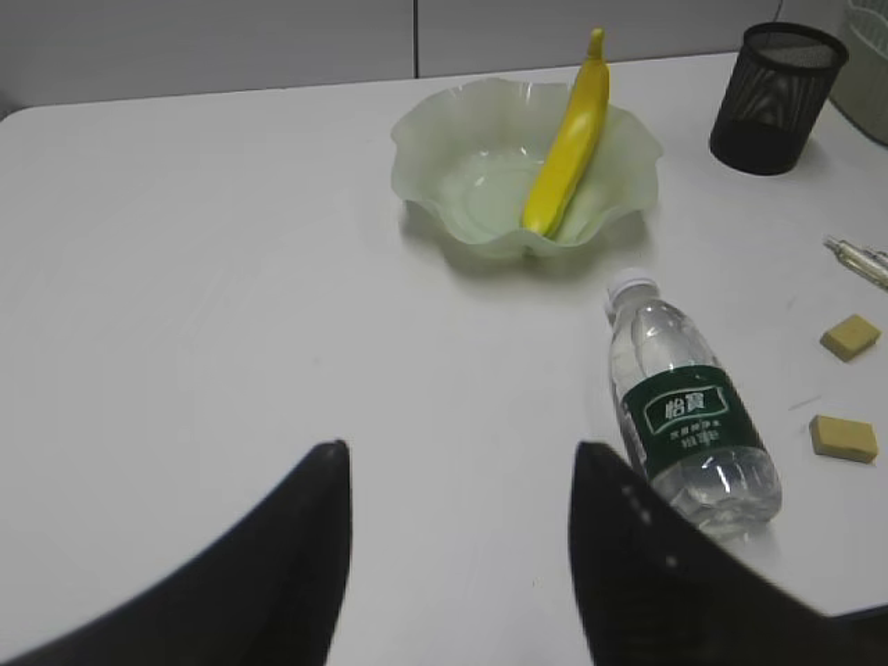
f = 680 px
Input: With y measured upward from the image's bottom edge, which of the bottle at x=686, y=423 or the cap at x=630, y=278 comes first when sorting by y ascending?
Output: the bottle
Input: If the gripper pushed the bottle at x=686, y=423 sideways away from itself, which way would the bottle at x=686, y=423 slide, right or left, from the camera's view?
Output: right
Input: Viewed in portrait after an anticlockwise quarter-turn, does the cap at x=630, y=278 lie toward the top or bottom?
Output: top
